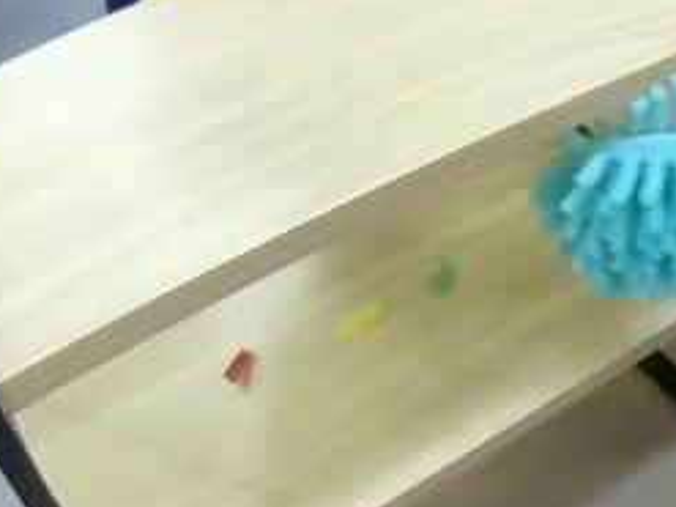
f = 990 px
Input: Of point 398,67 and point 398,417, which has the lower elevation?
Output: Point 398,417 is lower.
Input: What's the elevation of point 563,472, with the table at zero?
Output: Its height is 0.0 cm.
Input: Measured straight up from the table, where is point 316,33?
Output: Its height is 34.5 cm.
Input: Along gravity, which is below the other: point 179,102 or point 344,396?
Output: Point 344,396 is lower.
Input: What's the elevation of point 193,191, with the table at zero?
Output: Its height is 34.5 cm.
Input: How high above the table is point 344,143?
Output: Its height is 34.4 cm.
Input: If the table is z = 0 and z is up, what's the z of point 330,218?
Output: It's 33.9 cm up.
